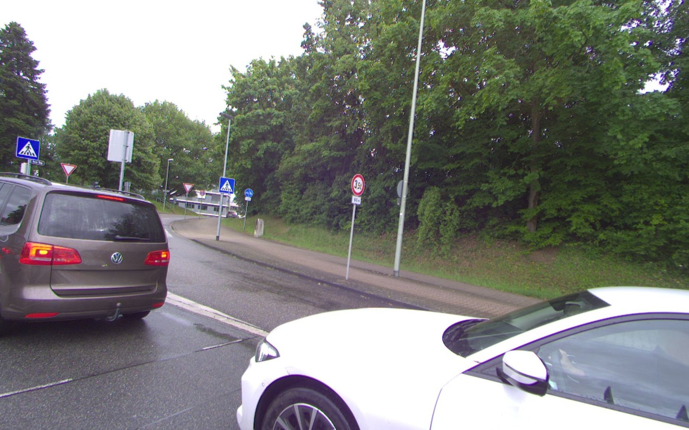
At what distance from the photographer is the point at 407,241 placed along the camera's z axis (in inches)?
760

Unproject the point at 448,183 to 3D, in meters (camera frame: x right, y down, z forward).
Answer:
(4.99, -1.45, 19.10)

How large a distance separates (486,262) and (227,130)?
66.7 ft

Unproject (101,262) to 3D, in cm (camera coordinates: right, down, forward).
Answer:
(-251, 47, 398)

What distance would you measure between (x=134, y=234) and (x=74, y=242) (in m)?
0.71

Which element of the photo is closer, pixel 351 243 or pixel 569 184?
pixel 569 184

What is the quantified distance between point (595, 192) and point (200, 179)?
67699mm

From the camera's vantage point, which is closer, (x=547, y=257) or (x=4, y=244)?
(x=4, y=244)

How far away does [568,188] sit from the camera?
50.9ft

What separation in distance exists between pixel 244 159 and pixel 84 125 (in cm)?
3284

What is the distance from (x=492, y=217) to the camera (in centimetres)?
1744

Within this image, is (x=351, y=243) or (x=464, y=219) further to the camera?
(x=351, y=243)

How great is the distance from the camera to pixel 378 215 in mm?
21052

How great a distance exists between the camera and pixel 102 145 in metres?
49.2

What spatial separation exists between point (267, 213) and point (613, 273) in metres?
29.7

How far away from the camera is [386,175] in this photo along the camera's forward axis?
19.5 metres

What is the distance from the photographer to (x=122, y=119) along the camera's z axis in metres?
51.5

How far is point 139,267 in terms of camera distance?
4388 mm

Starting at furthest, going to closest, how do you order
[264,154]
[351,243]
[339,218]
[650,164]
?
[264,154] > [339,218] > [351,243] > [650,164]

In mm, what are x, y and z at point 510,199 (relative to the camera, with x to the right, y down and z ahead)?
(6371, -562, 15296)

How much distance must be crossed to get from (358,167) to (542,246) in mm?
9841

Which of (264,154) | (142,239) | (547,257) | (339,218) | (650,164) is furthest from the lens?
(264,154)

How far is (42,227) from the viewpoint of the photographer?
12.0 ft
